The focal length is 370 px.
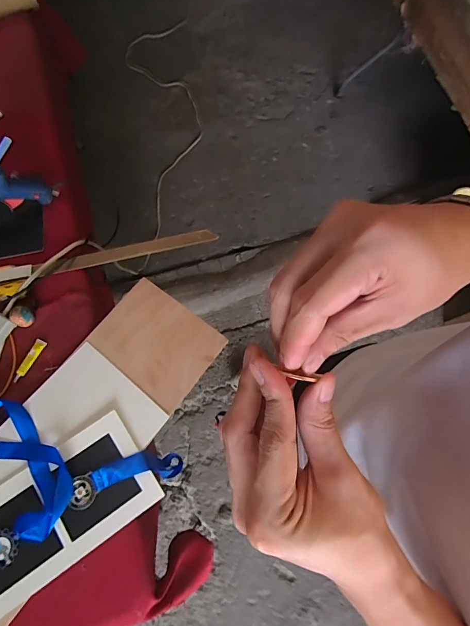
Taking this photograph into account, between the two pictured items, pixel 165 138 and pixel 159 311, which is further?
pixel 165 138

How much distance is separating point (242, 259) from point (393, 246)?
132.7cm

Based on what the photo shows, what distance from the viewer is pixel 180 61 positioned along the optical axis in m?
1.768

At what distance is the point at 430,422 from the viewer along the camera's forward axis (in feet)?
0.979

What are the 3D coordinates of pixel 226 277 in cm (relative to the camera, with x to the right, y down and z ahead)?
(-3.7, -14.2, 145.3)

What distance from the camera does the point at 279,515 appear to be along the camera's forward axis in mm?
192

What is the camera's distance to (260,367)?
20.5cm

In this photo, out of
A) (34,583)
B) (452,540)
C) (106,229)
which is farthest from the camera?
(106,229)

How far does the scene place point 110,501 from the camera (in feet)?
1.837

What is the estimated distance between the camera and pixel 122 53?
1695 millimetres

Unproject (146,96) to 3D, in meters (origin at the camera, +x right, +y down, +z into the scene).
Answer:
(-0.417, -1.017, 1.689)

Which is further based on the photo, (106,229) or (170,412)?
(106,229)

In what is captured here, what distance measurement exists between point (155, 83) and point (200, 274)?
1.021m

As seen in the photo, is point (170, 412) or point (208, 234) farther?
point (208, 234)

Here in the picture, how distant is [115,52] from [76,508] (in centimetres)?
188.7

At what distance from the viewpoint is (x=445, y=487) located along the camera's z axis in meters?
0.274

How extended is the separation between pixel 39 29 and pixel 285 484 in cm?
166.0

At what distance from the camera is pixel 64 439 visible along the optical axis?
22.85 inches

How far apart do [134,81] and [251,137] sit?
24.50 inches

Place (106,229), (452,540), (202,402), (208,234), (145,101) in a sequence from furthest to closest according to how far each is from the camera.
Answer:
(145,101) > (202,402) > (106,229) > (208,234) > (452,540)

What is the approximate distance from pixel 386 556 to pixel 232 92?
1.991 metres

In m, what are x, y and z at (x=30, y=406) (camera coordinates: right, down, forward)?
(-0.336, 0.152, 0.592)

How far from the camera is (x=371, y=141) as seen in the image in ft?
5.559
